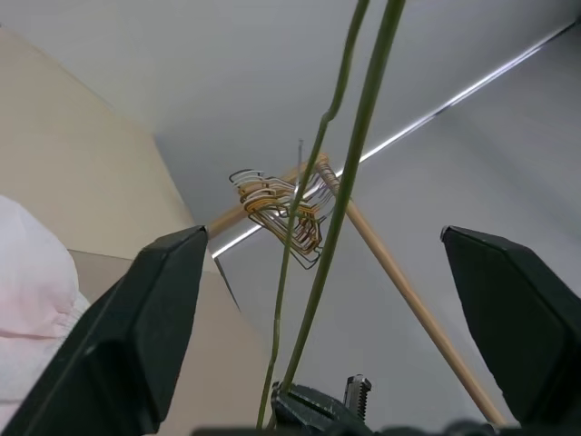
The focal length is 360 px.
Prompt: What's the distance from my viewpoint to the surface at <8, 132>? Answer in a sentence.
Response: In camera coordinates, the surface at <8, 132> has a depth of 15.0 in.

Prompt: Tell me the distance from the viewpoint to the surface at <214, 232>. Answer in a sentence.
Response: The surface at <214, 232> sits 32.5 in from the camera.

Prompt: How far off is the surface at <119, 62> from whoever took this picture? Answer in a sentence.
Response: The surface at <119, 62> sits 25.5 in from the camera.

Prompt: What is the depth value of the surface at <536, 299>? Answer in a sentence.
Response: From the lens, the surface at <536, 299> is about 2.6 in away.

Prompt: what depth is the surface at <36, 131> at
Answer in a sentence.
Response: In camera coordinates, the surface at <36, 131> has a depth of 17.1 in.

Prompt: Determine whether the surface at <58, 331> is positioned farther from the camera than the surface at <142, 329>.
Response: yes

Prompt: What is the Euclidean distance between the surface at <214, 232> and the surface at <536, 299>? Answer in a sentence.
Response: The surface at <214, 232> and the surface at <536, 299> sit about 31.1 in from each other.

